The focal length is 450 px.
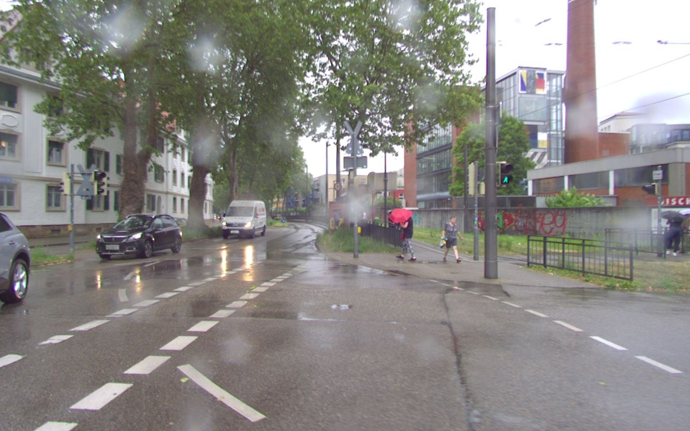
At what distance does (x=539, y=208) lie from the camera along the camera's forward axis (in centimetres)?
2752

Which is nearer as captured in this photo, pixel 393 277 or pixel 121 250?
pixel 393 277

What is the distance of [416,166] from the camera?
71.8m

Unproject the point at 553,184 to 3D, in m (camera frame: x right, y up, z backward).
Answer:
(15.79, 2.33, -34.68)

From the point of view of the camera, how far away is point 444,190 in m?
62.4

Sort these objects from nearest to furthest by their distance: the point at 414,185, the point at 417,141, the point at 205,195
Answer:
the point at 417,141 → the point at 205,195 → the point at 414,185

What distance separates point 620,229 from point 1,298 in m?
25.2

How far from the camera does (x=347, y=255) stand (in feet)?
58.3

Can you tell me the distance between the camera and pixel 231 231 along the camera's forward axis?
2874cm

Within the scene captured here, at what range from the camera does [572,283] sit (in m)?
11.0

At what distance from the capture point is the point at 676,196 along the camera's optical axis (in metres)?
23.0

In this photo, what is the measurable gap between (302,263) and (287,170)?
30975 millimetres

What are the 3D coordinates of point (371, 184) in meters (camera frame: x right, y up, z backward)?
(1.41, 1.63, -24.03)

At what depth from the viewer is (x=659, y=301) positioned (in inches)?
408

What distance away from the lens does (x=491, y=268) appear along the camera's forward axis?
1345cm

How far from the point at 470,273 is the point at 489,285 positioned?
1539 millimetres

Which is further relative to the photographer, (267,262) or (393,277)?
(267,262)

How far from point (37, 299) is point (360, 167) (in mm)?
11019

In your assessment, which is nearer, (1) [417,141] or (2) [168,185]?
(1) [417,141]

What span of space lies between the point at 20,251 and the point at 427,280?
867 cm

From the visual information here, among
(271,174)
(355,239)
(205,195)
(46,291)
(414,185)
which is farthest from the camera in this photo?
(414,185)

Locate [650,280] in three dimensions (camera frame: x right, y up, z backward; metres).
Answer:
(7.36, -1.53, -11.20)

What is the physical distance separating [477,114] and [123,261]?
59.4ft
